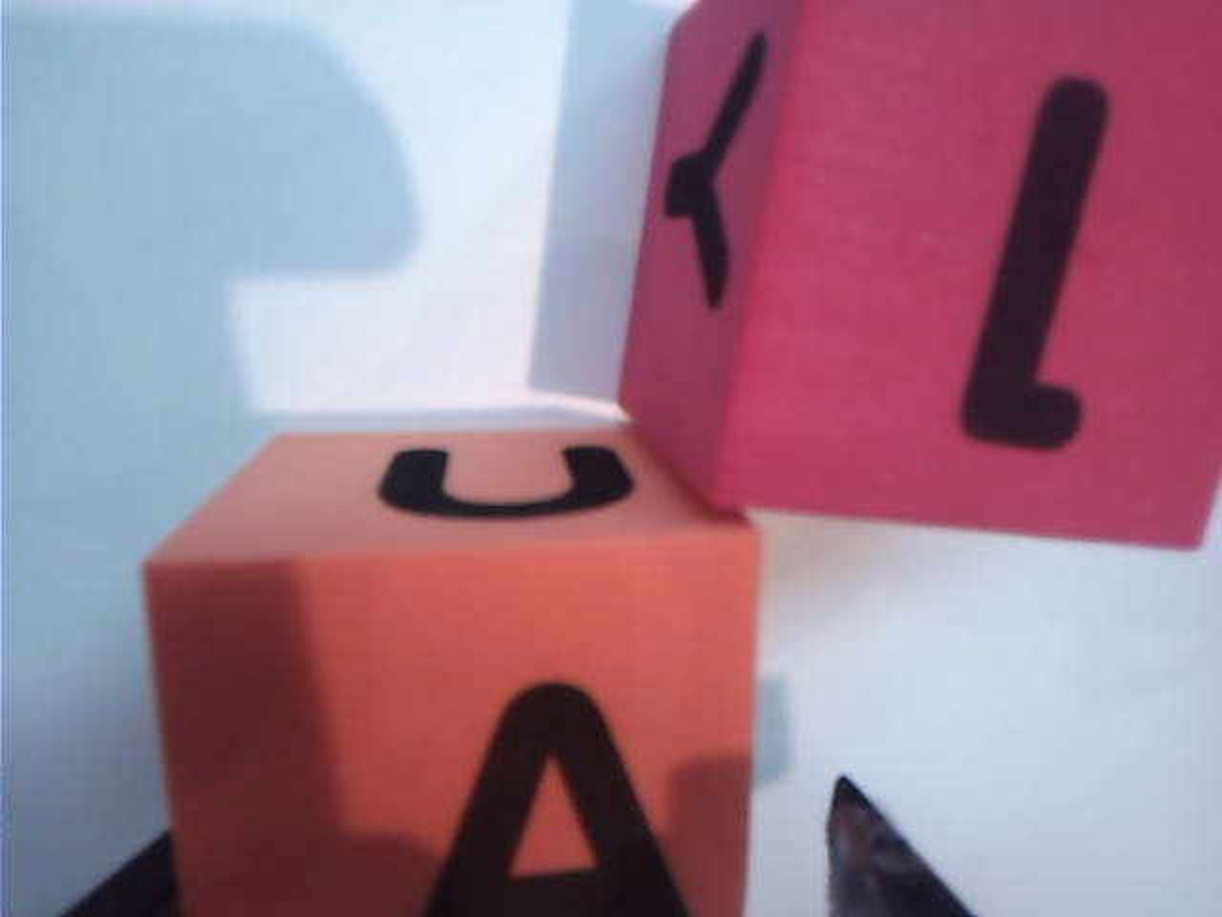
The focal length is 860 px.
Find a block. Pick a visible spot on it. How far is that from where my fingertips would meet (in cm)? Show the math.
Where the fingertips would meet: pixel (542, 808), depth ≈ 9.5 cm
Block: pixel (455, 658), depth ≈ 7.7 cm
Forward = object depth - fingertip depth = 7.7 - 9.5 = -1.8 cm
Right of the fingertips ≈ -0.6 cm
Down from the fingertips ≈ -2.0 cm
Distance = sqrt(forward^2 + right^2 + down^2) = sqrt((-1.8)^2 + (-0.6)^2 + (-2.0)^2) = 2.8 cm
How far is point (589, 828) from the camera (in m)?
0.08
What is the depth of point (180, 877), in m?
0.07
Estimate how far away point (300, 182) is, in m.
0.11
